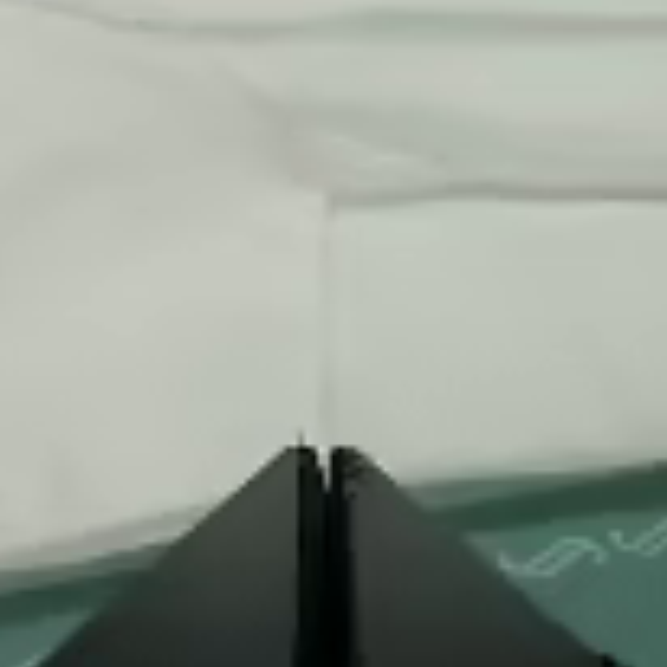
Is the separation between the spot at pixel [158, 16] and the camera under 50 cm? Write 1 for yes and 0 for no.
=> 1
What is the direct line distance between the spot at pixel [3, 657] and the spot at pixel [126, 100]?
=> about 13.4 cm
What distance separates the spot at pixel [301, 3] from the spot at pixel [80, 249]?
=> about 8.6 cm
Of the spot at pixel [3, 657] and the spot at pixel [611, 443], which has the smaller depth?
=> the spot at pixel [3, 657]
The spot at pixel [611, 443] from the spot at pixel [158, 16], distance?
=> about 16.8 cm
